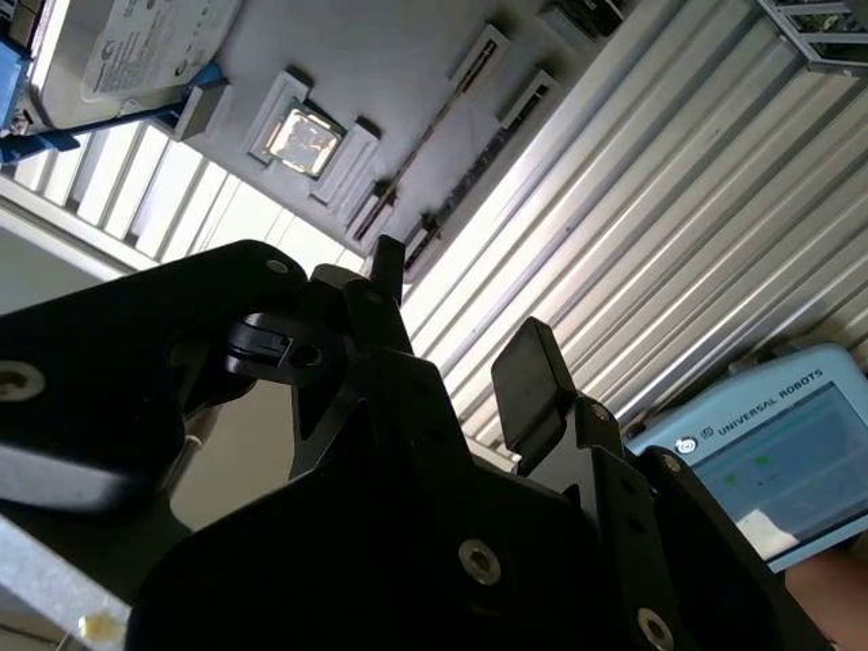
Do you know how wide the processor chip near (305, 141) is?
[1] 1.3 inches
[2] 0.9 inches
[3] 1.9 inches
[1]
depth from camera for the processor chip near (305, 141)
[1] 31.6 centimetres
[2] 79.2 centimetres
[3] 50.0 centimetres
[1]
